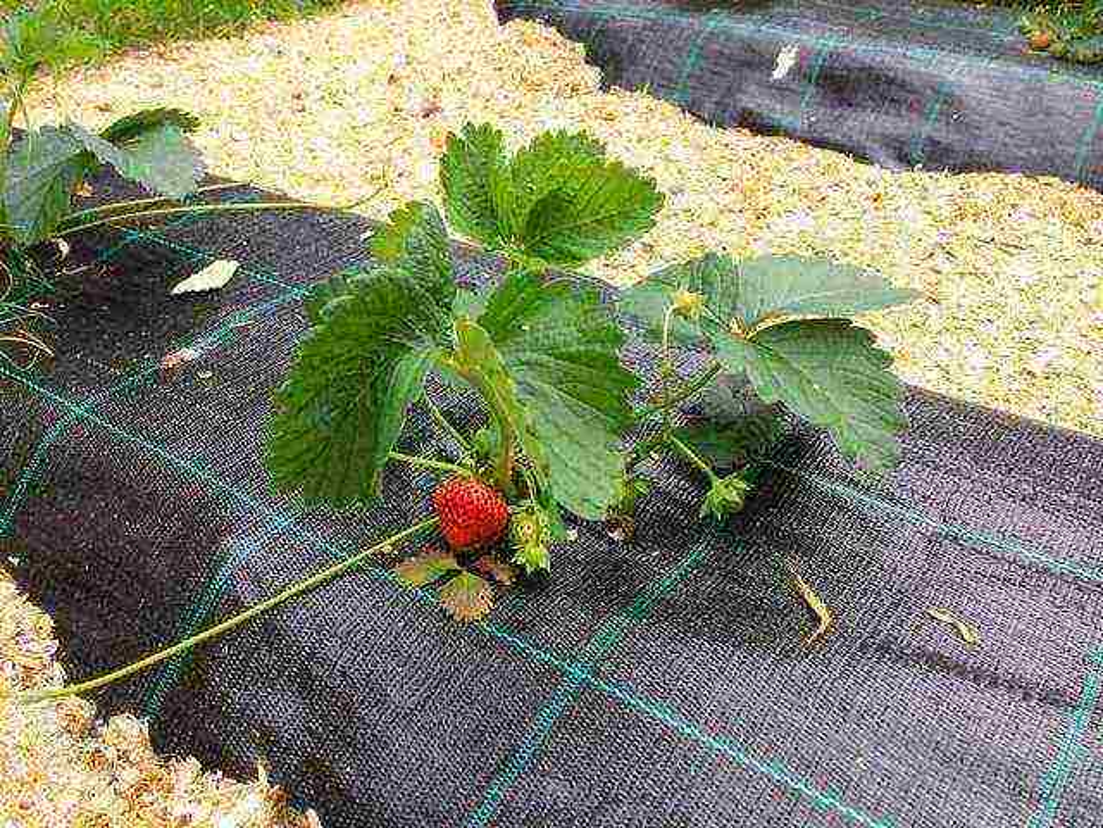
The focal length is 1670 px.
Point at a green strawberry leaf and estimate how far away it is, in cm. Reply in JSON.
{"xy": [762, 292], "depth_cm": 69.0}
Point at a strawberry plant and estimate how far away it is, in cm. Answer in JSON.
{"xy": [559, 373], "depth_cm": 62.6}
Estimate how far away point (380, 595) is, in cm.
71.2
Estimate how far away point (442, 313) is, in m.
0.62
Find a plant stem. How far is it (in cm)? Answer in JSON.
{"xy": [223, 625], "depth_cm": 71.8}
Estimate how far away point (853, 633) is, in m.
0.68
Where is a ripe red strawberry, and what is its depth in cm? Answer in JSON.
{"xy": [469, 513], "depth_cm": 69.1}
